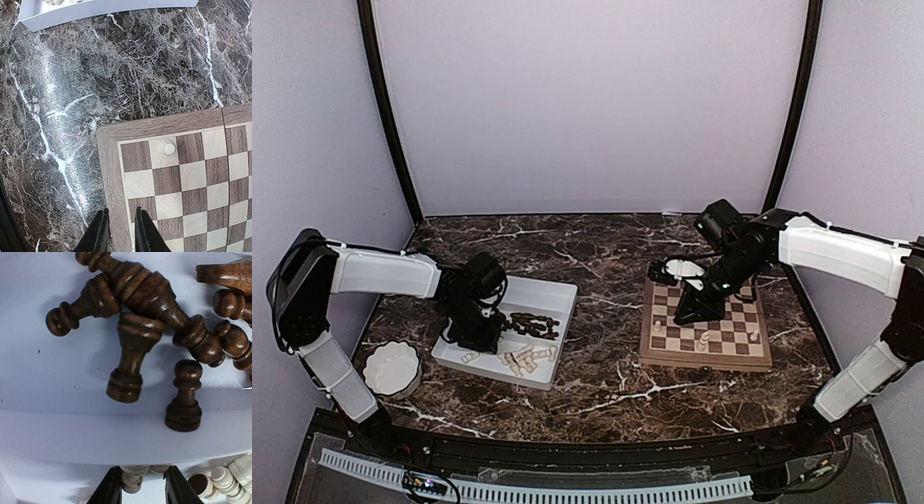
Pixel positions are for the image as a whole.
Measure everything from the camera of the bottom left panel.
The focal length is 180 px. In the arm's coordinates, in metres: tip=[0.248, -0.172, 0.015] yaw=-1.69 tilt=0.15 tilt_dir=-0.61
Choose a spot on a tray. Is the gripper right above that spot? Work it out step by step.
Tray: pixel (55, 430)
Going straight down, the gripper lands at: (143, 474)
Offset right in the image ≈ -0.037 m
Offset up in the image ≈ 0.039 m
Image right, in the arm's axes = (cos(yaw), sin(yaw)) = (cos(-1.69), sin(-1.69)) = (-0.119, -0.993)
Image up, in the arm's axes = (-sin(yaw), cos(yaw)) = (0.993, -0.119)
Move = offset right × image right + offset up × image up = -0.037 × (-0.119, -0.993) + 0.039 × (0.993, -0.119) = (0.043, 0.032) m
New position = tip + move = (0.248, -0.172) + (0.043, 0.032) = (0.291, -0.140) m
Distance to move = √(0.043² + 0.032²) = 0.054 m
Lined up (within 0.02 m)? 0.054 ≥ 0.02, so no
